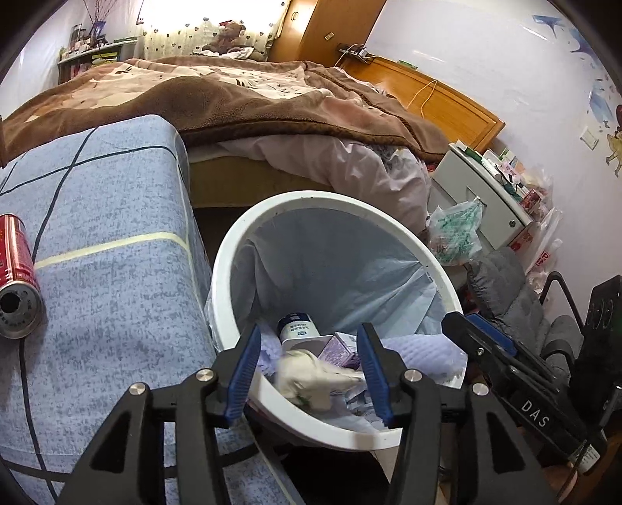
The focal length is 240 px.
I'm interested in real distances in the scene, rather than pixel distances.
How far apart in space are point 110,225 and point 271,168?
1.500ft

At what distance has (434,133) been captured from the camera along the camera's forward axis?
0.833 meters

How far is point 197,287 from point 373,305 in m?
0.215

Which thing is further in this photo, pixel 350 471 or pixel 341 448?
pixel 350 471

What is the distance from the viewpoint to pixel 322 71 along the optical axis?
1.179 meters

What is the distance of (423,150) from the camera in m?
0.789

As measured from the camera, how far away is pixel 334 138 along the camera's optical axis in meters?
0.547

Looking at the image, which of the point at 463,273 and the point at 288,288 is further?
the point at 463,273

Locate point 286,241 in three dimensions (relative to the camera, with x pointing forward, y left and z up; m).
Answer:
(0.249, 0.021, 0.027)

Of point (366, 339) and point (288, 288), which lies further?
point (288, 288)

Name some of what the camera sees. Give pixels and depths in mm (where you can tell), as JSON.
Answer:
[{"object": "red can", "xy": [16, 280]}, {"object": "white trash bin", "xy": [233, 268], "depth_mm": 162}, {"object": "brown blanket", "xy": [233, 101], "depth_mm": 428}, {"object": "cream crumpled wrapper", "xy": [311, 377]}, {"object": "blue-covered table", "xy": [109, 280], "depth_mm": 119}]

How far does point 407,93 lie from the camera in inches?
42.79

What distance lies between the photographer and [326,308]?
316 millimetres

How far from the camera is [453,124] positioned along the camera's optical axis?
0.903 m

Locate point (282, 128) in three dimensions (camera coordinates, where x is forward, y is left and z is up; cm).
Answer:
(47.0, 5.5, 31.1)

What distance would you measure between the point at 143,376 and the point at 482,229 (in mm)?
883

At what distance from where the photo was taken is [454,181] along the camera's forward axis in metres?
0.686

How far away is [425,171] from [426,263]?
0.686 m
